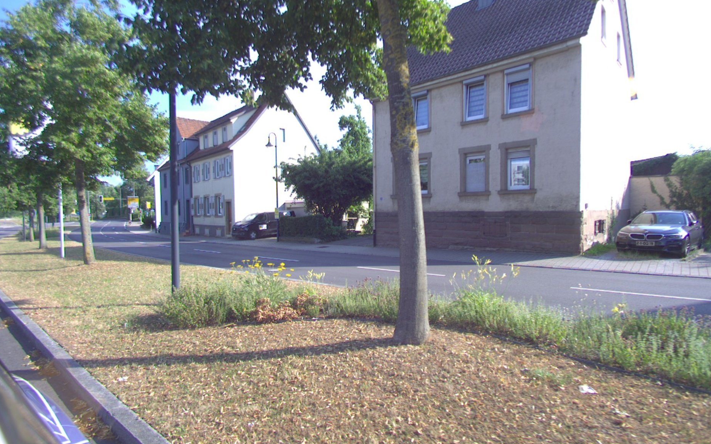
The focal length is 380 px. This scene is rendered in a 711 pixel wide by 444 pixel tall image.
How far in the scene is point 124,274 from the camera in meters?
10.2

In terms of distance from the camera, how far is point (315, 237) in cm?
2224

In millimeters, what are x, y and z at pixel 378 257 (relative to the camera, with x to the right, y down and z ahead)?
(961, 1444, 16125)

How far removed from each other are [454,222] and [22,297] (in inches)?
544

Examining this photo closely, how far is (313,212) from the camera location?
26.1m

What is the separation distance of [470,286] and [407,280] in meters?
1.52

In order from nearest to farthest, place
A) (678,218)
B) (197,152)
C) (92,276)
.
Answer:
(92,276), (678,218), (197,152)

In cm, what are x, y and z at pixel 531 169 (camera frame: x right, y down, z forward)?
(642, -185, 1396)

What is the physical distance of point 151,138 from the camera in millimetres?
11387

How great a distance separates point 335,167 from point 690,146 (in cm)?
1917

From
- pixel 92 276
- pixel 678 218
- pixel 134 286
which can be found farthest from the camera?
pixel 678 218

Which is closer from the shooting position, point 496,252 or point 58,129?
point 58,129

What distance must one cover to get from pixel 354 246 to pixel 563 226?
10.3m

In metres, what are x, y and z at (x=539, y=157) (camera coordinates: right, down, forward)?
(6.59, -2.25, 13.70)

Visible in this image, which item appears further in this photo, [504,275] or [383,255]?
[383,255]

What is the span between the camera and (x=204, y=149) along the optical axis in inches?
1387

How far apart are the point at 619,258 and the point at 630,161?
10263mm

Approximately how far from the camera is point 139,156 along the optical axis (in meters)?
13.8

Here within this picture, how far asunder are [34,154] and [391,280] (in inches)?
475

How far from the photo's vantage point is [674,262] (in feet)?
36.4

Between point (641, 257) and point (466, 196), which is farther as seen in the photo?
point (466, 196)

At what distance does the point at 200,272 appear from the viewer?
10146 millimetres

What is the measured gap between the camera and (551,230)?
530 inches
